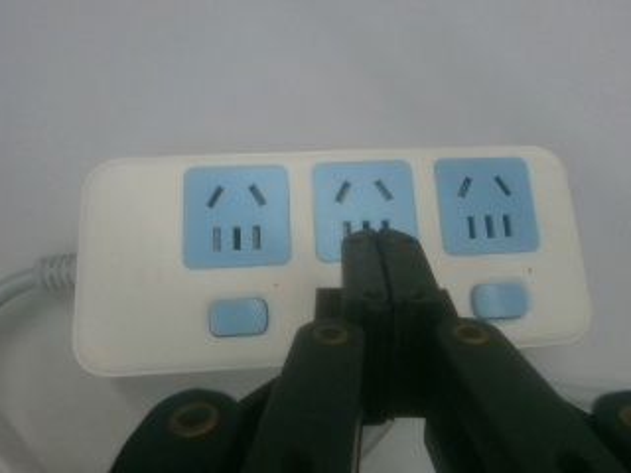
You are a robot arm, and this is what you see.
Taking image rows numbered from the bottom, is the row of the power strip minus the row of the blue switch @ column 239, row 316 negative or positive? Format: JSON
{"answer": "positive"}
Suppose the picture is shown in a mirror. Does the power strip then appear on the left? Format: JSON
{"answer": "no"}
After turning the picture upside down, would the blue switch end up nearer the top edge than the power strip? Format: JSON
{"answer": "yes"}
